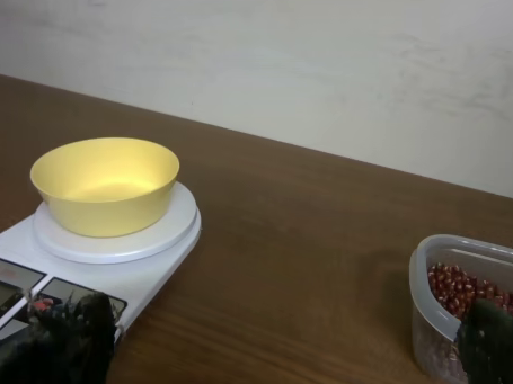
Counting only the direction the gripper points, the scale at [43, 260] is ahead of the jaw tips by 170mm.
Compared with the jaws, the pale yellow bowl at [104, 179] is off to the left.
The side offset from the fingertips to the scale at [43, 260] works out to 205mm to the left.
